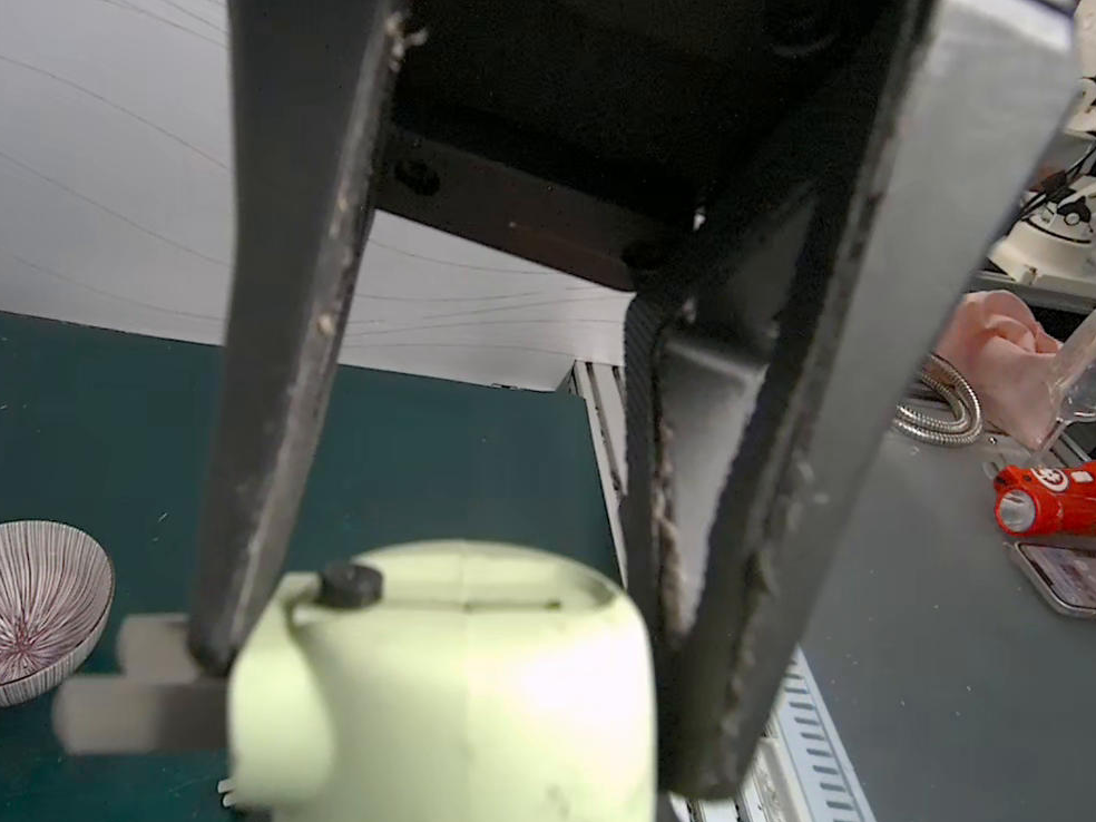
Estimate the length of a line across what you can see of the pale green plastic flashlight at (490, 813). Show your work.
Actual span ≈ 3.6 cm
Endpoints: (267, 813), (654, 813)
Span in pixels = 654 - 267 = 387 px
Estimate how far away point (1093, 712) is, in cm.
55.0
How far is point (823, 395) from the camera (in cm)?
7.4
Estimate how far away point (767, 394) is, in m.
0.080
